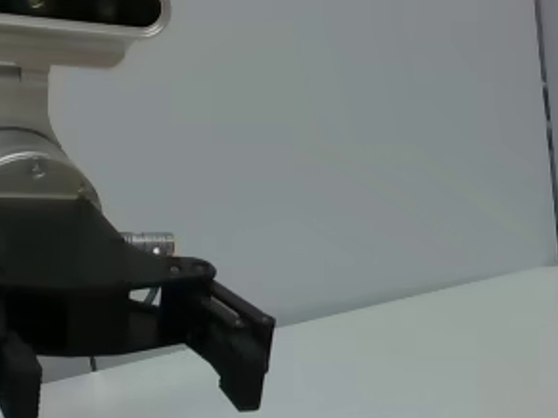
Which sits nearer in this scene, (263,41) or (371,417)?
(371,417)

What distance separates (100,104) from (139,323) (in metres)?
0.46

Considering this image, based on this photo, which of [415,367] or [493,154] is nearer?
[415,367]

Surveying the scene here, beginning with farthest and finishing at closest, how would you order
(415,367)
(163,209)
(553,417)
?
(163,209) > (415,367) > (553,417)

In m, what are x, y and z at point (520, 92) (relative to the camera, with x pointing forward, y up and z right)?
(0.943, 0.094, 0.197)

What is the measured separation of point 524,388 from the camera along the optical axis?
0.73m

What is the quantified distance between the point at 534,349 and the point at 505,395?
82 millimetres

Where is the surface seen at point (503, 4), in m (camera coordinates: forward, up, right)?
(0.925, 0.162, 0.178)

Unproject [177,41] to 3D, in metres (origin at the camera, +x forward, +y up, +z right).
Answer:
(0.864, 0.124, -0.075)

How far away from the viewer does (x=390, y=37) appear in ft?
2.97

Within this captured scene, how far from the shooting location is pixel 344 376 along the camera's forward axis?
31.35 inches

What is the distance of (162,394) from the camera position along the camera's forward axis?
0.81 meters

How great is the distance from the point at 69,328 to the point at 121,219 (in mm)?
473

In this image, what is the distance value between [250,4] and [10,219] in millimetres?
482

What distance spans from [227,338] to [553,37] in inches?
22.94

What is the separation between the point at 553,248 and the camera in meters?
0.98

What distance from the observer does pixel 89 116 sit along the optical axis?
2.817 ft

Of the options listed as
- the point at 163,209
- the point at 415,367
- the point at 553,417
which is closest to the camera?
the point at 553,417

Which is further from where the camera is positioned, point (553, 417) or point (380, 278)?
point (380, 278)

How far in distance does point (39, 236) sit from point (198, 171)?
472mm

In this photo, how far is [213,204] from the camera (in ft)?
2.95

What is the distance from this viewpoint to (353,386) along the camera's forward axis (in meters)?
0.78

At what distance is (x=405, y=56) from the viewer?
91.2 centimetres
